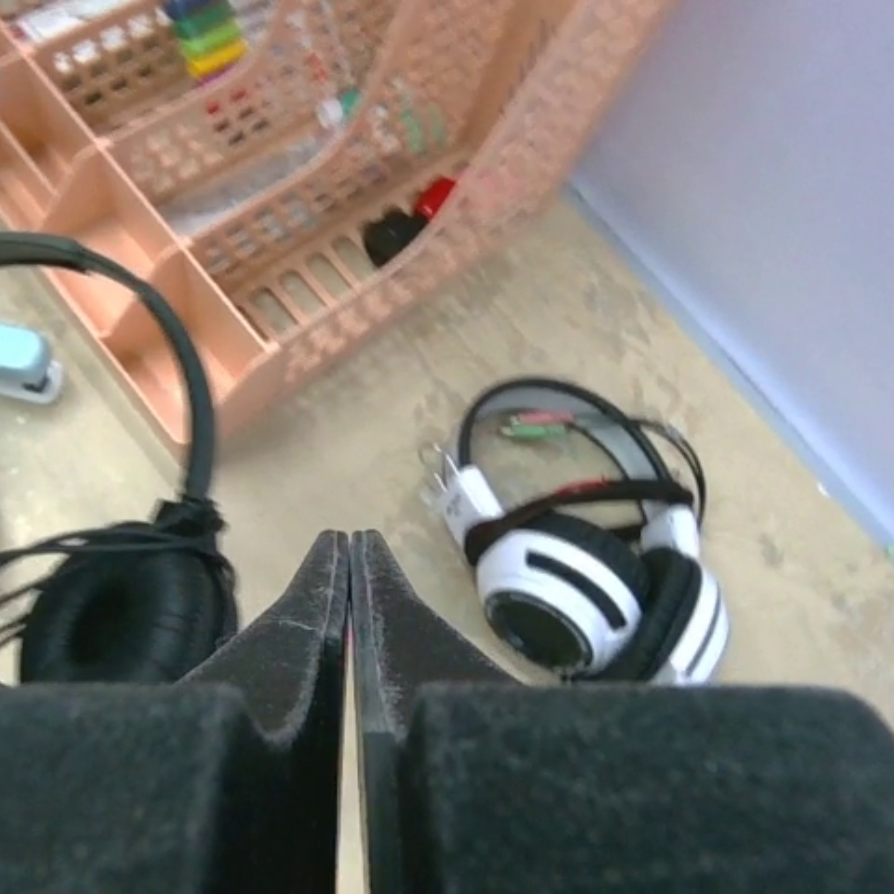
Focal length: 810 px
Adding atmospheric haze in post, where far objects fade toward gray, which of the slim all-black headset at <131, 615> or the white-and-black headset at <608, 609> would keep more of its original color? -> the slim all-black headset
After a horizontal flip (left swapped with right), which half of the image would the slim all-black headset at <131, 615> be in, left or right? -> right
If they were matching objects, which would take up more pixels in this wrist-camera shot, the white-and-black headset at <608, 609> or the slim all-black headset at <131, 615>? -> the slim all-black headset
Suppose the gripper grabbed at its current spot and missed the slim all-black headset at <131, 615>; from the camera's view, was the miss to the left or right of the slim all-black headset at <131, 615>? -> right
